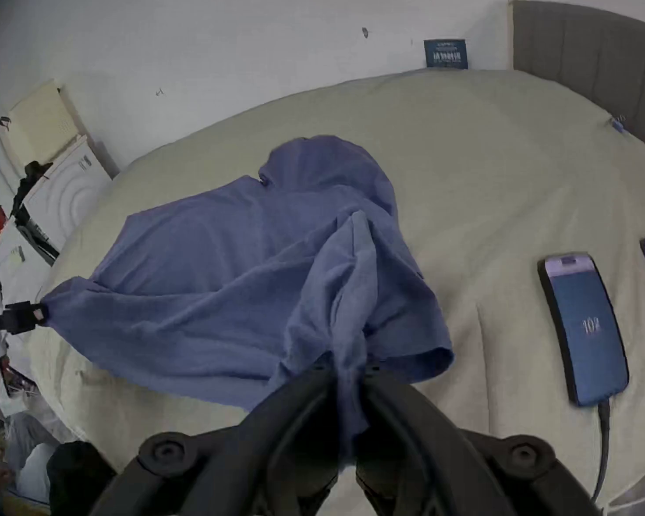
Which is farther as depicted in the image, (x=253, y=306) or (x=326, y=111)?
(x=326, y=111)

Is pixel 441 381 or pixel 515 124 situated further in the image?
pixel 515 124

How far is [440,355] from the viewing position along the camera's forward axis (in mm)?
148

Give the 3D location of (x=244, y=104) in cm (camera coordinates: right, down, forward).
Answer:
(-35.7, -65.5, 91.6)

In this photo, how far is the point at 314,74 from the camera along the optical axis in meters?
0.809

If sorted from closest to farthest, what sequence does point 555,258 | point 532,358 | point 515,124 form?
point 532,358
point 555,258
point 515,124

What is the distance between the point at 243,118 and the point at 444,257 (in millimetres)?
890

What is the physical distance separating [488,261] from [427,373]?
0.410 ft

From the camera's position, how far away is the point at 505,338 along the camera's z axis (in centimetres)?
15.8

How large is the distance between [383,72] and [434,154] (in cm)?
73.3

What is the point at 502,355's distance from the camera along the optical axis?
15.2 centimetres

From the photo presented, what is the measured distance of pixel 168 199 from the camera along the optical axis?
19.88 inches

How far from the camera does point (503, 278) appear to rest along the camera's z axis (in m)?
0.186

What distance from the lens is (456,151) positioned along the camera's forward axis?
1.008 feet

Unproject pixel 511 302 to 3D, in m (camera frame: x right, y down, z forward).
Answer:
(0.162, 0.041, 0.172)

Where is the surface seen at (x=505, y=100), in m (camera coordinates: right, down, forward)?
(0.399, -0.350, 0.373)

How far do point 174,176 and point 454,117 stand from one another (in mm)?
713

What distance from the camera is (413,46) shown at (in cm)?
66.9

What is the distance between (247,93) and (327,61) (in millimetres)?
360

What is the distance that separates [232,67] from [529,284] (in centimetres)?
116.4

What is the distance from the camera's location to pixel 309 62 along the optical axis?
77.2 centimetres

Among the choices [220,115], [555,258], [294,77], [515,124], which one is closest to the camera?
[555,258]

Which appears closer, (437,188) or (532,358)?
(532,358)
